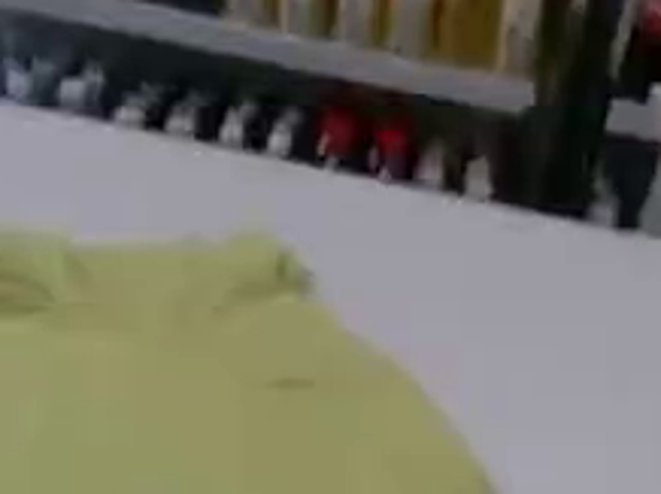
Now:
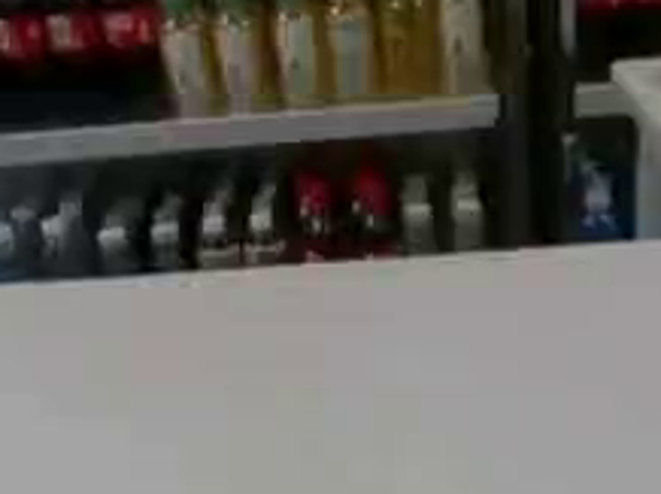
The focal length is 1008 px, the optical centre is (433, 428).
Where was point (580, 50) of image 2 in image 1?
[625, 67]
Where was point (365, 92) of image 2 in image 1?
[413, 47]
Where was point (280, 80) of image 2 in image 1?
[335, 12]
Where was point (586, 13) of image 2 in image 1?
[641, 34]
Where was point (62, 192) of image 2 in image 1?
[87, 59]
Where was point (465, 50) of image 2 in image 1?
[518, 35]
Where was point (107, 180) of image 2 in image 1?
[133, 62]
